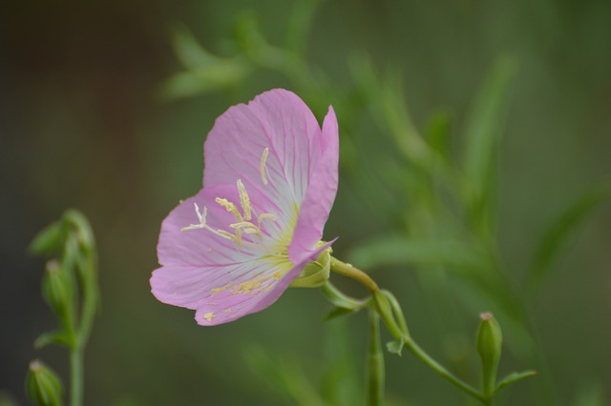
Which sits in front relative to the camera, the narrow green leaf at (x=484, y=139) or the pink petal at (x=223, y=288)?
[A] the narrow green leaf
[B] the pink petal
[B]
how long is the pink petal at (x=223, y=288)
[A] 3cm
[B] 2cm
[A]
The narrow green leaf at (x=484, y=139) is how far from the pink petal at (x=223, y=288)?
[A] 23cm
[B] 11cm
[B]
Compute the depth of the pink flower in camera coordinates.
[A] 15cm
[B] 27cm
[B]
